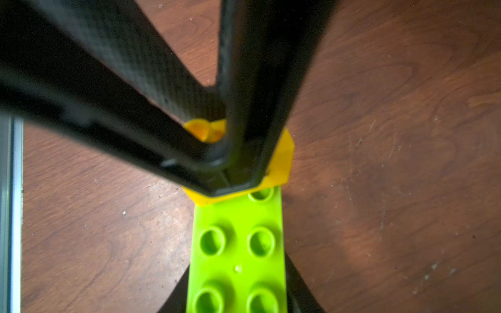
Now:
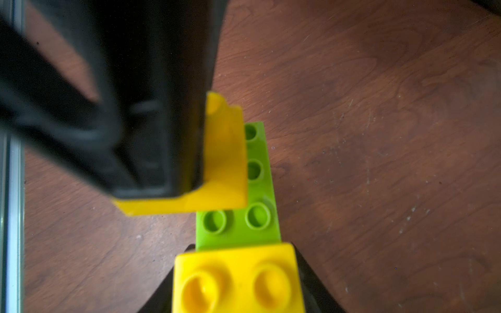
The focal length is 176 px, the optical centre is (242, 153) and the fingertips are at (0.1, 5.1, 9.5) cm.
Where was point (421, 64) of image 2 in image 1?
[471, 76]
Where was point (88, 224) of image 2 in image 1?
[80, 242]
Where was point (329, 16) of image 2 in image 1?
[357, 7]
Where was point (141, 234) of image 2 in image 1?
[130, 259]
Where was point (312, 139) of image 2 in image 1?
[320, 167]
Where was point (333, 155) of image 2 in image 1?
[343, 189]
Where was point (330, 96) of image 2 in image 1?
[348, 114]
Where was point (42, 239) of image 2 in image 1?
[38, 252]
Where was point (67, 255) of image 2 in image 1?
[60, 272]
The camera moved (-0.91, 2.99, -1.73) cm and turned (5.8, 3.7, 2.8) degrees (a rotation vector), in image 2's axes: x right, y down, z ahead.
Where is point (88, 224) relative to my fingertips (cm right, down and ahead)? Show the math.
Match in image 1: (80, 242)
Lens distortion: small
With the camera's turn undone = (80, 242) rotated by (-5.8, -3.7, -2.8) degrees = (52, 282)
Shift in y = 282 - 224 = 58 px
Pixels from centre = 282 - 153 = 129 px
Depth = (focal length * move down - pixels from centre * move ahead) / shift = (176 * 2.99 - 129 * (-1.73)) / 58 = (526.24 - (-223.17)) / 58 = 749.41 / 58 = 12.9 cm
Right of the camera ~ -11.3 cm
Down from the camera ~ 4.9 cm
Offset = (right, down, depth) - fingertips = (-11.3, 4.9, 12.9) - (0.1, 5.1, 9.5) = (-11.4, -0.2, 3.4) cm
If I closed now, would that point be between the fingertips? no
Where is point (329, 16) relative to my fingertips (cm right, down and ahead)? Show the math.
Match in image 1: (357, 7)
Lens distortion: small, but non-square pixels can throw off triangulation
Depth ~ 19.6 cm
Right of the camera ~ 9.8 cm
Down from the camera ~ -14.3 cm
Offset = (right, down, depth) - fingertips = (9.8, -14.3, 19.6) - (0.1, 5.1, 9.5) = (9.7, -19.4, 10.1) cm
If I closed now, would that point be between the fingertips? no
